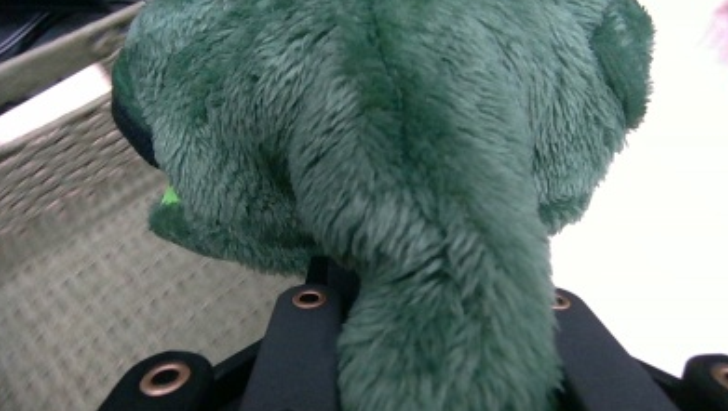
Operator: If I'm looking through this camera, how far away is pixel <71, 136>?
A: 16.9 cm
B: 28.7 cm
C: 9.9 cm
Robot: B: 28.7 cm
Operator: Report the depth value at pixel <559, 79>.
A: 12.9 cm
B: 5.4 cm
C: 8.4 cm
Robot: C: 8.4 cm
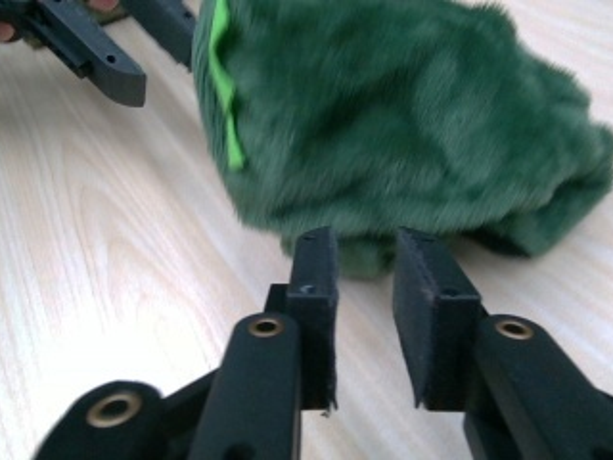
Operator: If I'm looking through this camera, how far away is pixel <259, 232>?
A: 36.8 cm
B: 19.0 cm
C: 71.4 cm
Robot: B: 19.0 cm
Operator: Report the depth value at pixel <543, 261>.
A: 8.2 cm
B: 5.9 cm
C: 11.6 cm
D: 16.4 cm
Robot: D: 16.4 cm
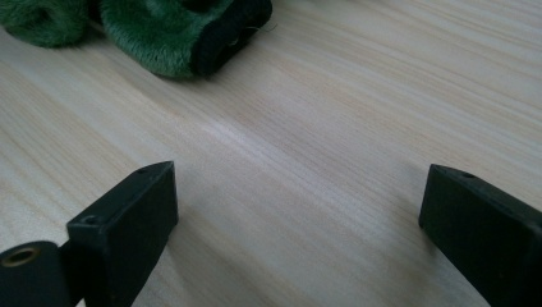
Operator: If I'm looking through this camera, how far away is pixel <399, 15>?
A: 8.8 cm
B: 5.0 cm
C: 15.5 cm
D: 27.4 cm
Robot: C: 15.5 cm
Operator: Report the depth value at pixel <320, 166>.
A: 15.8 cm
B: 11.1 cm
C: 22.6 cm
Robot: B: 11.1 cm
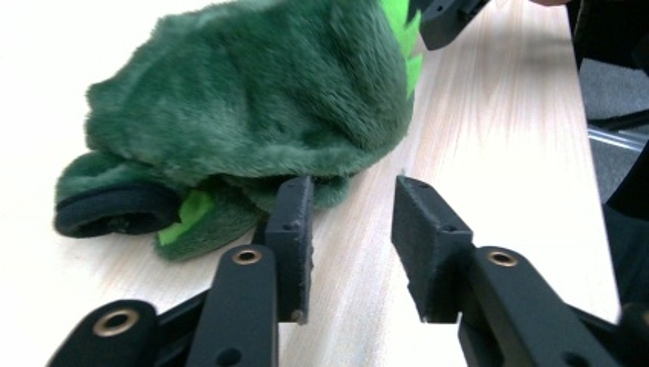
Operator: If I'm looking through this camera, how far away is pixel <290, 259>?
A: 4.4 cm
B: 2.6 cm
C: 7.5 cm
Robot: C: 7.5 cm
Operator: Report the depth value at pixel <424, 240>.
A: 16.2 cm
B: 8.1 cm
Robot: B: 8.1 cm
